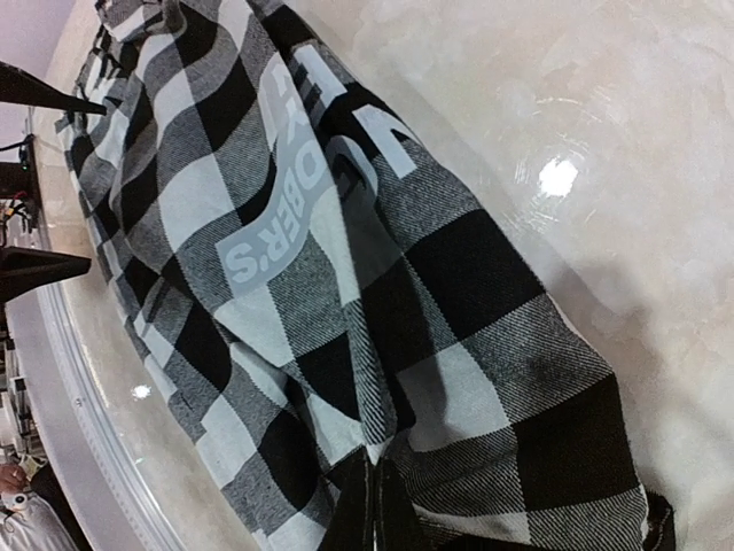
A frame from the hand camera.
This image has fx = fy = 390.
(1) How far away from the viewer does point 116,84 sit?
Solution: That's 25.1 centimetres.
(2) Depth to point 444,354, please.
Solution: Approximately 13.1 centimetres.
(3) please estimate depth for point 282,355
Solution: That's 15.3 centimetres.
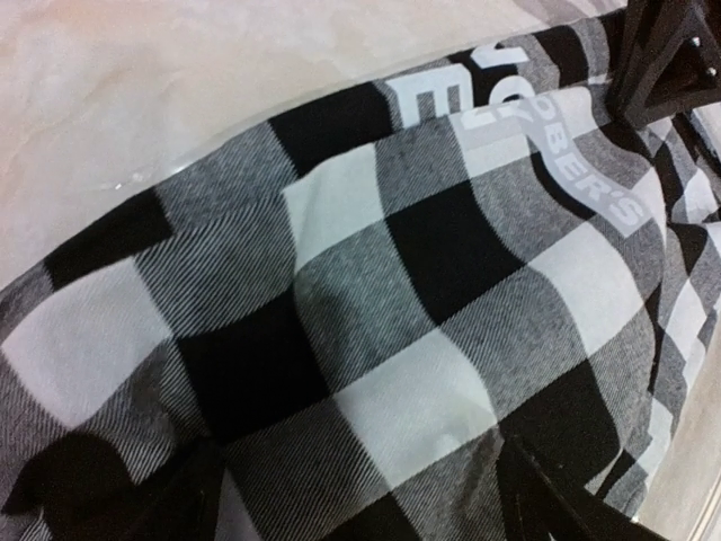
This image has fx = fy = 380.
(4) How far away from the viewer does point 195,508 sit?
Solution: That's 7.6 centimetres.
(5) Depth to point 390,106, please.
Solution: Approximately 11.3 centimetres.
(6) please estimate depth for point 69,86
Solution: That's 9.8 centimetres.
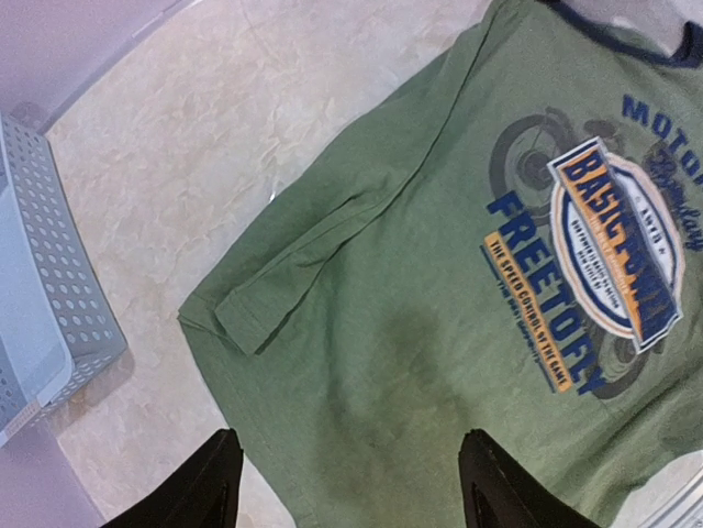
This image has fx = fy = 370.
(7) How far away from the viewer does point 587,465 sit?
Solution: That's 23.9 centimetres.
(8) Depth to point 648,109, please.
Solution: Approximately 25.4 centimetres.
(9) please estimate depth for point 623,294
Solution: That's 24.6 centimetres.
